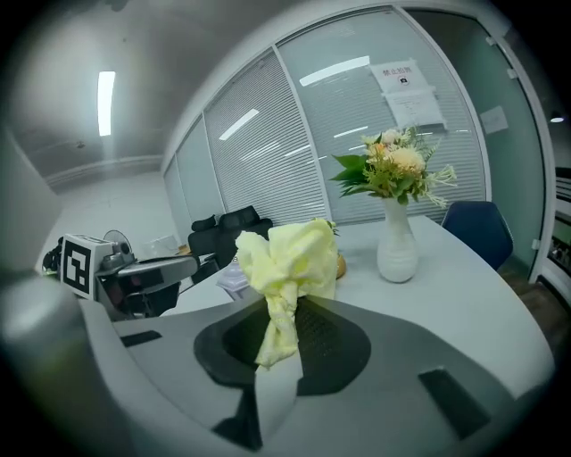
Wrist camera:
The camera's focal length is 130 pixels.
Prompt: Determine whether point column 184, row 139 is positioned at a distance of less than 70 centimetres from the camera. (yes/no)
Response: no

Prompt: depth check: the crumpled tuft at column 290, row 260 beyond point column 169, row 211? (yes/no)
Response: no

Prompt: Which is at less depth: point column 372, row 232 or point column 310, row 246?
Response: point column 310, row 246

Prompt: point column 379, row 309 or point column 203, row 174 nearer to camera
Response: point column 379, row 309

